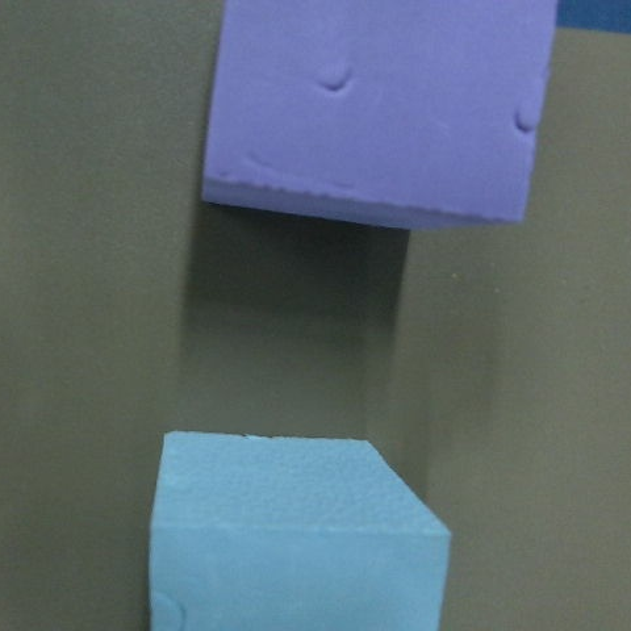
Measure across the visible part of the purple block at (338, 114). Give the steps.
Actual size ≈ 6.1 cm
Opposite edges: (210, 114), (539, 114)
Size in the image = 539 − 210 = 329 px
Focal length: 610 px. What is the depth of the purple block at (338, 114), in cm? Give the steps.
Distance = focal length × actual size ÷ size in the image = 610 × 6.1 ÷ 329 = 11.3 cm
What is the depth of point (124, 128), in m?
0.165
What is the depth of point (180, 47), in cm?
16.4
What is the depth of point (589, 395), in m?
0.185
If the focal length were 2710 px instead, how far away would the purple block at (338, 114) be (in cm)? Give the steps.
Distance = focal length × actual size ÷ size in the image = 2710 × 6.1 ÷ 329 = 50.2 cm
